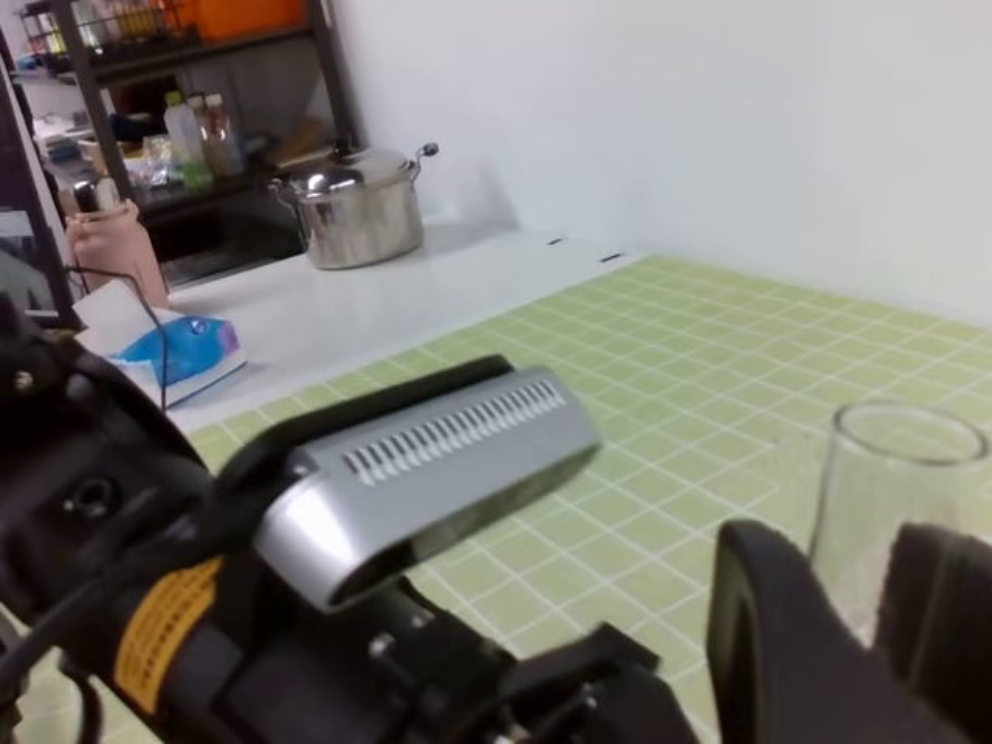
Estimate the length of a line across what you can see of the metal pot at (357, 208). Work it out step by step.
Actual size: about 17.1 cm
Edge pixels: (351, 155), (374, 262)
Size in pixels = sqrt((374 - 351)^2 + (262 - 155)^2) = 109 px
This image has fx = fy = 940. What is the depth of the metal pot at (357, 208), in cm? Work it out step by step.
Depth = focal length * actual size / size in pixels = 940 * 17.1 / 109 = 147.5 cm
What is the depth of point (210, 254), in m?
2.292
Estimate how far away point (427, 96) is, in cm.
164.6
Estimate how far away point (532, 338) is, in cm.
103.0
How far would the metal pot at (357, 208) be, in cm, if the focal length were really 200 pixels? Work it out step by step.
Depth = focal length * actual size / size in pixels = 200 * 17.1 / 109 = 31.4 cm
